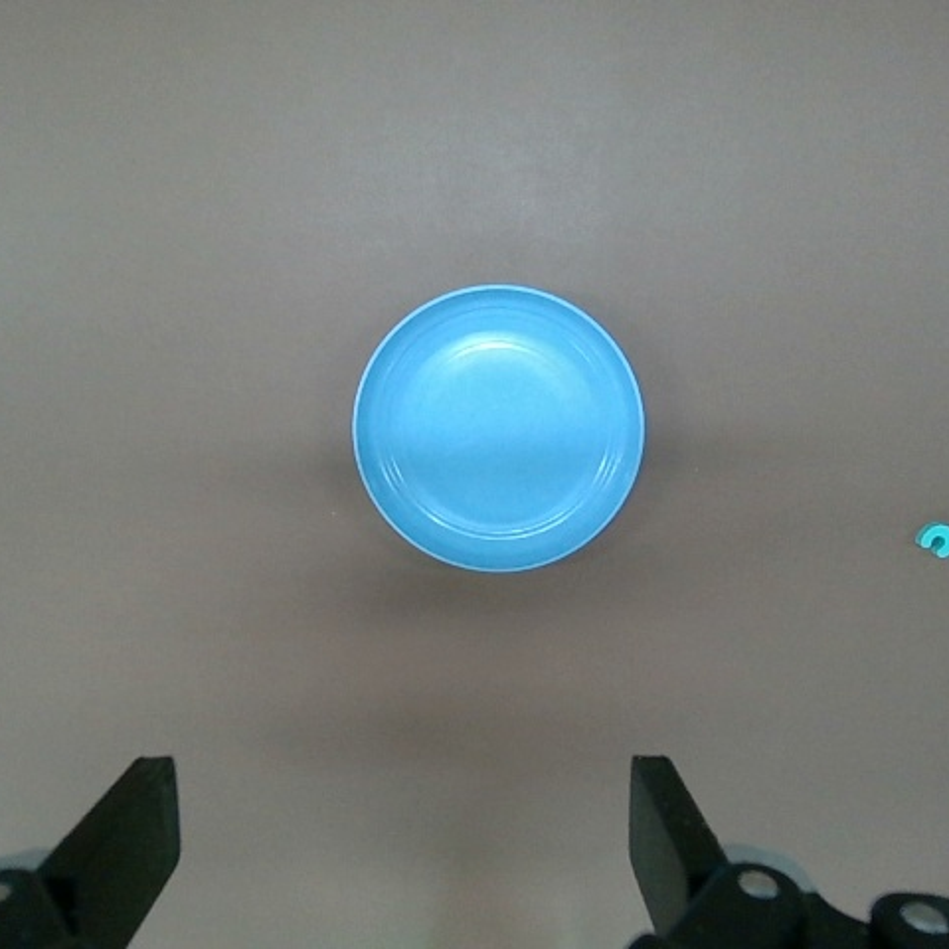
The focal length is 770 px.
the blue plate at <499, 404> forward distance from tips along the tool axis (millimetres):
379
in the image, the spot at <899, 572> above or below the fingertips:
above
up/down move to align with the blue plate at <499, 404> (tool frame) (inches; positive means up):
+3.3
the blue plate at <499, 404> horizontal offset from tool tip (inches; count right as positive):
+1.6
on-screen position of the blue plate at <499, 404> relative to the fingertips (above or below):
above
